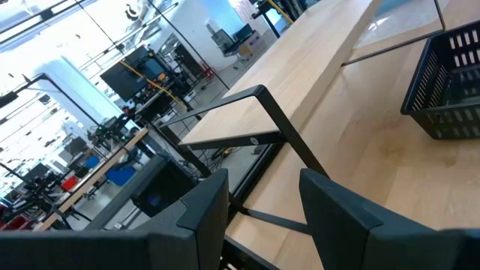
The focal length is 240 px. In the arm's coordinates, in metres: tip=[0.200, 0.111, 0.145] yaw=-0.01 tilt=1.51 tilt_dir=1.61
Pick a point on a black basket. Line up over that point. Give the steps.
Black basket: pixel (450, 82)
Spot straight below the gripper: below the image
Offset right in the image ≈ 0.207 m
Offset up in the image ≈ 0.217 m
Image right, in the arm's axes = (cos(yaw), sin(yaw)) = (cos(-0.01), sin(-0.01)) = (1.000, -0.010)
Image up, in the arm's axes = (-sin(yaw), cos(yaw)) = (0.010, 1.000)
Move = offset right × image right + offset up × image up = 0.207 × (1.000, -0.010) + 0.217 × (0.010, 1.000) = (0.209, 0.215) m
Goal = tip + move = (0.200, 0.111) + (0.209, 0.215) = (0.409, 0.326) m
Distance to move = √(0.209² + 0.215²) = 0.300 m
Lined up before moving (within 0.02 m)? 0.300 ≥ 0.02, so no
